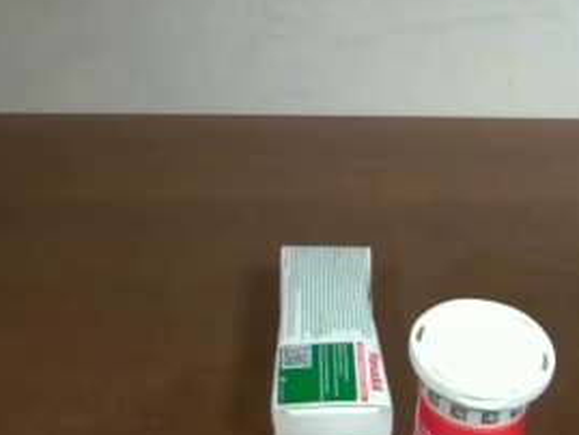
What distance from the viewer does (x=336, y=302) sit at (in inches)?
13.64

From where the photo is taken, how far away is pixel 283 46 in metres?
0.595

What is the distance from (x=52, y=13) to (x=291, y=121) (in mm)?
218

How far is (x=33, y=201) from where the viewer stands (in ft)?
1.656

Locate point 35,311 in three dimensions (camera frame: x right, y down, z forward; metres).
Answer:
(-0.140, 0.052, 0.399)

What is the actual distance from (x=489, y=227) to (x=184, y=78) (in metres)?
0.302

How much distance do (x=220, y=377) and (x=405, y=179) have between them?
0.233m

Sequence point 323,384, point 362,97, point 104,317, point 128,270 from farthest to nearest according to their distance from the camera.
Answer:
1. point 362,97
2. point 128,270
3. point 104,317
4. point 323,384

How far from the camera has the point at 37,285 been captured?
419 mm

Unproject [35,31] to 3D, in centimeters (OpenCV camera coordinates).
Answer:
(-21.3, -15.7, 60.4)

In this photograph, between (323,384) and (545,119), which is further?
(545,119)

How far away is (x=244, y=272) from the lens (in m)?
0.423

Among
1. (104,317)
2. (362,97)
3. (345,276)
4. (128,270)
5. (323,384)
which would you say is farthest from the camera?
(362,97)

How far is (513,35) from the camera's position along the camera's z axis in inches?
22.69

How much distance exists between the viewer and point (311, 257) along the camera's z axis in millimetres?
381

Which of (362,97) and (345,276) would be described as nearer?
(345,276)

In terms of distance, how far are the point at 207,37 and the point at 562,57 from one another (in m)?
0.303

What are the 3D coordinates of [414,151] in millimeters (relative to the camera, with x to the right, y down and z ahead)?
(101, -53, 556)

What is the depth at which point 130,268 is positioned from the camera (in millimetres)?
431

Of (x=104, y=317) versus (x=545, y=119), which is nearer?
(x=104, y=317)

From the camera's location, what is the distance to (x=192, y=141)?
23.01 inches

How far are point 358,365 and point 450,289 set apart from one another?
4.52 inches

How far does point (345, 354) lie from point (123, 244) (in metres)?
0.194
